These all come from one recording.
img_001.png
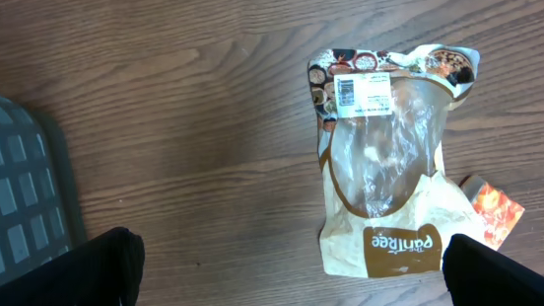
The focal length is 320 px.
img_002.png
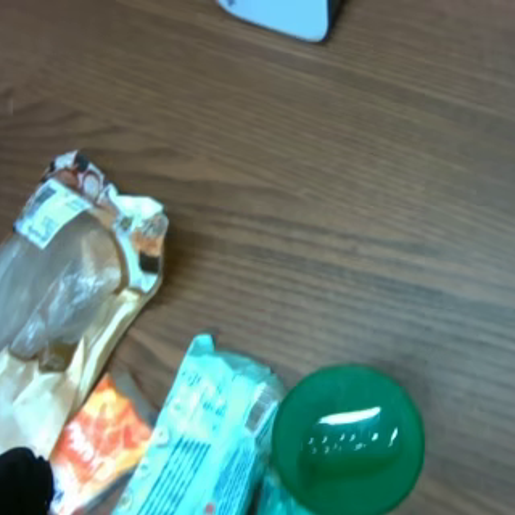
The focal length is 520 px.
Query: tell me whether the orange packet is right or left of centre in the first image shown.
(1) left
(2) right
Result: 2
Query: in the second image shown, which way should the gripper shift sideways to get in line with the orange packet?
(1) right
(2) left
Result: 2
